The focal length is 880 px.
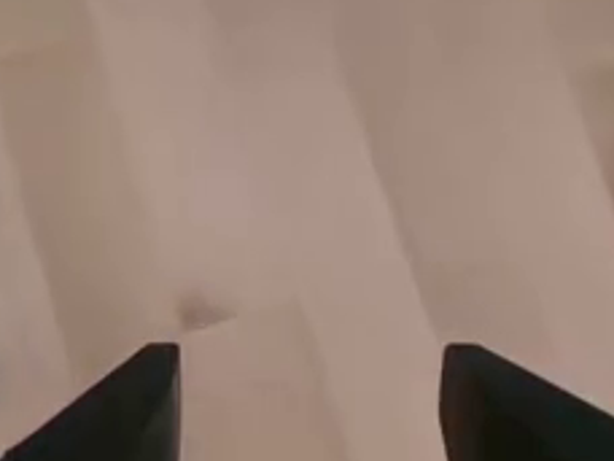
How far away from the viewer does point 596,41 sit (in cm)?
39.0

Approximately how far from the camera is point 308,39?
0.372 m

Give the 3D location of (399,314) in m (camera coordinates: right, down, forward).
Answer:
(0.037, 0.034, 0.360)

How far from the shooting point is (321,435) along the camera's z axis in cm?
34.8

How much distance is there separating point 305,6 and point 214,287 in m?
0.126

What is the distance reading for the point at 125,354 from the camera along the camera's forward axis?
0.342 m

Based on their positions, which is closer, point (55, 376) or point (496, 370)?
point (496, 370)

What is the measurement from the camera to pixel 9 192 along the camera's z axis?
0.345 meters

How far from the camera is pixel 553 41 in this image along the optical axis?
387 mm

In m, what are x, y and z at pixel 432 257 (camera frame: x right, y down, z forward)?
(0.051, 0.011, 0.365)

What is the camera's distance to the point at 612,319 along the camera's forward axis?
37.2 cm

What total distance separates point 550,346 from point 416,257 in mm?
66

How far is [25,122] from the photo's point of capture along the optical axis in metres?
0.350

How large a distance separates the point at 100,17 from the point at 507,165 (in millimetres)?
182

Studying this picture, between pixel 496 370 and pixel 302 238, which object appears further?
pixel 302 238

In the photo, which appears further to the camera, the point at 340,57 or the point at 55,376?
the point at 340,57

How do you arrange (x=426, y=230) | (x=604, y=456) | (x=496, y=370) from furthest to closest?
(x=426, y=230) > (x=496, y=370) > (x=604, y=456)

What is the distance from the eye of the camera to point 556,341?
0.367 meters

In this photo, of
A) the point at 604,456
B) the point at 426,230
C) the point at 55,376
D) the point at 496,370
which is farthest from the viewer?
the point at 426,230

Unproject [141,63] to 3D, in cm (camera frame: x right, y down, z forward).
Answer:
(-6.9, -7.0, 36.0)

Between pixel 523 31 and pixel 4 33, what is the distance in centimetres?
22.1

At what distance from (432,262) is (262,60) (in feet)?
0.360

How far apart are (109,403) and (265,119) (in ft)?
0.942
